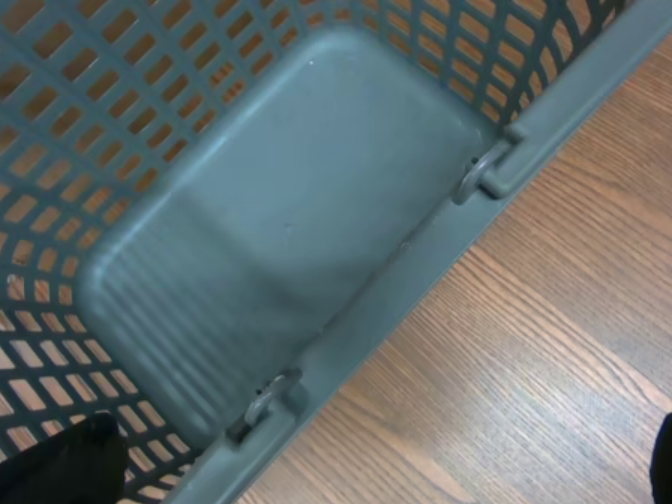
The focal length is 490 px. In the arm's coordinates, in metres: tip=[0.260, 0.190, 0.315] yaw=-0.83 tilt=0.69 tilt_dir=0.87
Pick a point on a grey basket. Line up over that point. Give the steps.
Grey basket: pixel (198, 179)
Spot straight below the gripper: (404, 400)
Error right in the picture: about -0.187 m
Error up in the picture: about 0.195 m
Picture right, in the arm's axes = (cos(yaw), sin(yaw)) = (cos(-0.83), sin(-0.83)) = (0.675, -0.738)
Picture up, in the arm's axes = (-sin(yaw), cos(yaw)) = (0.738, 0.675)
Move = error right * picture right + error up * picture up = -0.187 * (0.675, -0.738) + 0.195 * (0.738, 0.675) = (0.018, 0.270) m
New position = tip + move = (0.260, 0.190) + (0.018, 0.270) = (0.278, 0.460) m
Distance to move = sqrt(0.018^2 + 0.270^2) = 0.271 m
Lined up already (within 0.02 m)? 0.271 >= 0.02, so no
